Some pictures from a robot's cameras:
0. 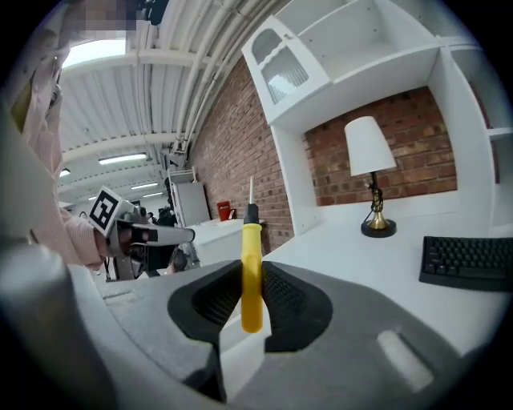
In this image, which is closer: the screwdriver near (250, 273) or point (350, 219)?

The screwdriver near (250, 273)

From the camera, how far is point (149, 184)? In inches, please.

157.9 inches

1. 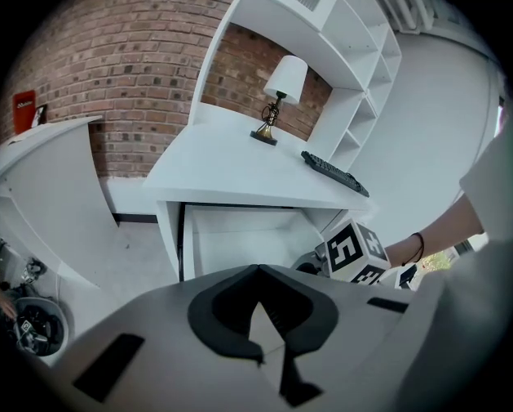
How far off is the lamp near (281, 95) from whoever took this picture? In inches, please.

15.6 inches

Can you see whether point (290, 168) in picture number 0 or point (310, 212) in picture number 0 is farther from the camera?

Point (310, 212) in picture number 0

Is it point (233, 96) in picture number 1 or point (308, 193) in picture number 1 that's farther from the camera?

Point (233, 96) in picture number 1

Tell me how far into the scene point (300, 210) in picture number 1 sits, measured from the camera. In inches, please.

15.2 inches

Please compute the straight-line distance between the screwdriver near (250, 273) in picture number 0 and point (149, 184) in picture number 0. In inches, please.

229.1 inches

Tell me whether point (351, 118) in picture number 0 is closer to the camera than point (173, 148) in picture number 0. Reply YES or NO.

YES

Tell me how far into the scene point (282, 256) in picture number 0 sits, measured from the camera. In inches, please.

14.7 inches

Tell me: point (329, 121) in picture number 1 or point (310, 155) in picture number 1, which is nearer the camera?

Point (310, 155) in picture number 1

